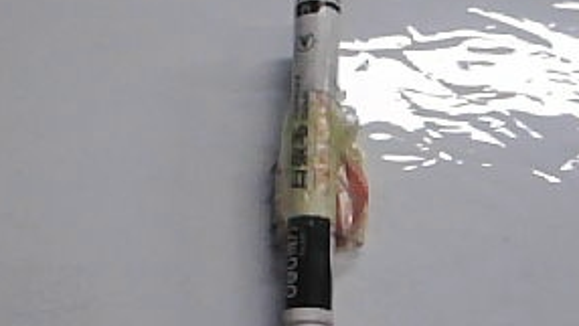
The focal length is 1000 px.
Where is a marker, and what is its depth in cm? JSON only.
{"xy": [306, 167], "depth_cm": 29.8}
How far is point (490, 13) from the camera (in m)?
0.352
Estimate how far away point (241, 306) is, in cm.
30.8
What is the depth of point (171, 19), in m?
0.347
